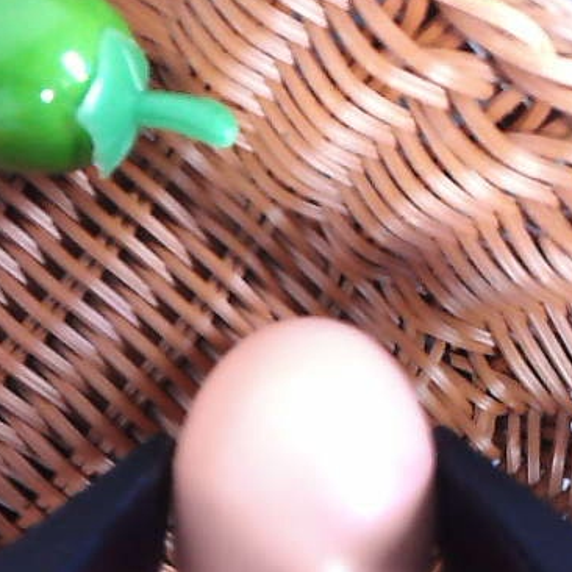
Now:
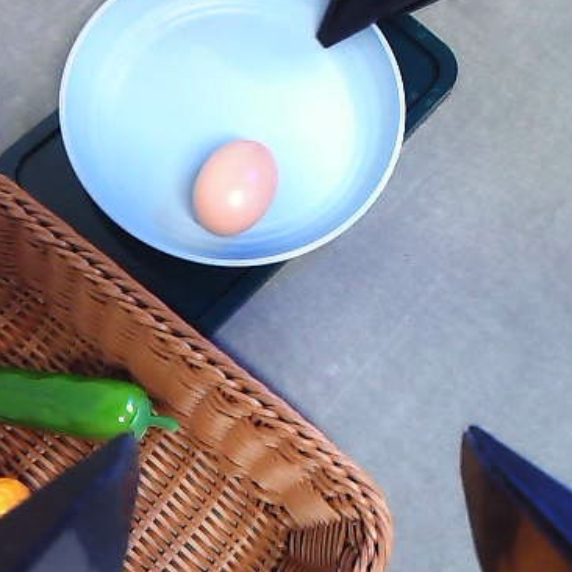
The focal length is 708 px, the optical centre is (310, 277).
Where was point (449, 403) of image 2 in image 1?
out of view
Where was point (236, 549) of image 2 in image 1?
hidden
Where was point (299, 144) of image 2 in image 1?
out of view
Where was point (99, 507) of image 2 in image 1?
on the gripper
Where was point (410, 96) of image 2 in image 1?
out of view
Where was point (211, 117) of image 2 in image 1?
out of view
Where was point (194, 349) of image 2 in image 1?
out of view
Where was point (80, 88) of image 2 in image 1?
out of view
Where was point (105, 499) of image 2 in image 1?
on the gripper
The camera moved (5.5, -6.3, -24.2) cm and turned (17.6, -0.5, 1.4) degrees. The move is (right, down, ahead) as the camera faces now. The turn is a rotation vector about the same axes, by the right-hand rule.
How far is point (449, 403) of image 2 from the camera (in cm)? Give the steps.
Match in image 1: out of view, so can't triangulate
Depth ≈ 41.0 cm
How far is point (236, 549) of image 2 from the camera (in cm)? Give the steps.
Match in image 1: hidden, so can't triangulate
Depth ≈ 37.0 cm
